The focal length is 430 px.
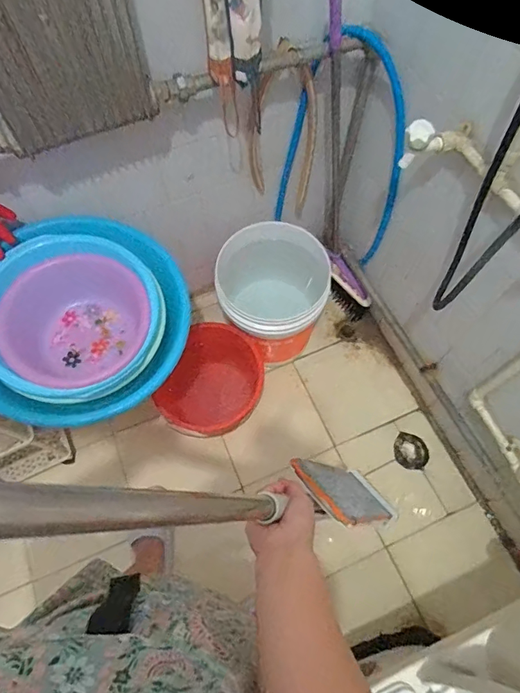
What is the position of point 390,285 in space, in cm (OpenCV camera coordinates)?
(37.1, -17.5, 124.2)

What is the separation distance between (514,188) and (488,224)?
0.08 metres

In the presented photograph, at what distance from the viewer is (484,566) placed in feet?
3.89

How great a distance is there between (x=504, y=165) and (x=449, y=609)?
1.12 meters

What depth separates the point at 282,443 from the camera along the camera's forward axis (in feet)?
4.40

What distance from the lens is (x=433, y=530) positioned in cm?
124.6

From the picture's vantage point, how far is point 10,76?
64.2 cm

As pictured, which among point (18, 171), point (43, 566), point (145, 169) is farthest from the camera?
point (43, 566)

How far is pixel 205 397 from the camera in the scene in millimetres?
1328

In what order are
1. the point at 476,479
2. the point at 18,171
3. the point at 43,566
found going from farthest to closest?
the point at 476,479 → the point at 43,566 → the point at 18,171

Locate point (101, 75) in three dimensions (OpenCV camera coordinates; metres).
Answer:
(-0.254, -0.434, 0.696)

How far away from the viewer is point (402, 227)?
110.1 centimetres

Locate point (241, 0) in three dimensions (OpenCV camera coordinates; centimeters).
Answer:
(-2.8, -53.6, 67.3)

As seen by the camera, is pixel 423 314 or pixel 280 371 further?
pixel 280 371

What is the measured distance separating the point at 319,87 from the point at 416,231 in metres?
0.40

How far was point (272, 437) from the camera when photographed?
1.35 metres

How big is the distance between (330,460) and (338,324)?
0.45 m

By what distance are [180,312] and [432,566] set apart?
3.289 ft

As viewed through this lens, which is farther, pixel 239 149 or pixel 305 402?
pixel 305 402

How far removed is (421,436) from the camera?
4.346 feet

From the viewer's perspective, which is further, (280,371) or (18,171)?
(280,371)

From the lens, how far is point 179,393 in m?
1.32

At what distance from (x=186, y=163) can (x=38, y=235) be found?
0.37 metres
